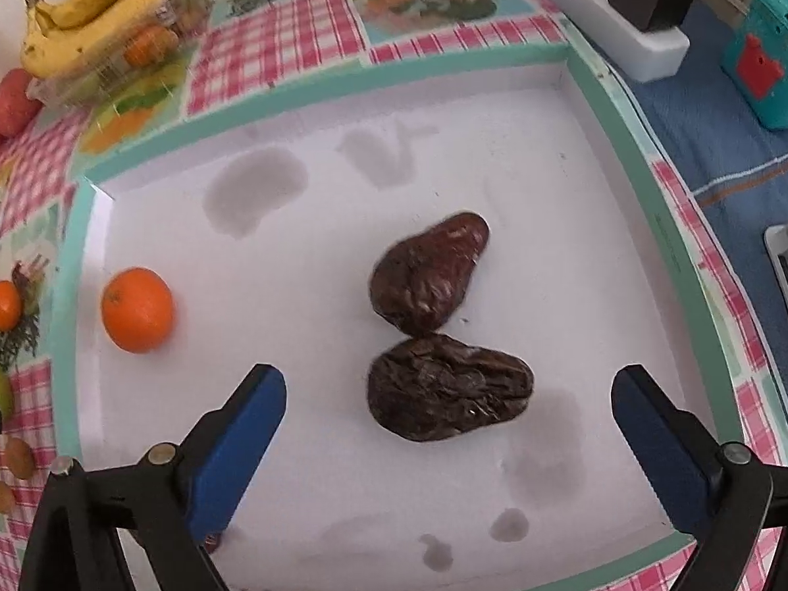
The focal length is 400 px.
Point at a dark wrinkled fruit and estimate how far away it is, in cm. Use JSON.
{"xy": [431, 389], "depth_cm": 11.9}
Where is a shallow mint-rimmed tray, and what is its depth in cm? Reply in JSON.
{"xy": [544, 508], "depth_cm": 13.2}
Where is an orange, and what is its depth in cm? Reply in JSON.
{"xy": [138, 300], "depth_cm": 13.5}
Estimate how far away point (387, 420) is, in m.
0.121
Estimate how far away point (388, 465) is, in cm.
14.0
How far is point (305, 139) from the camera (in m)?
0.198
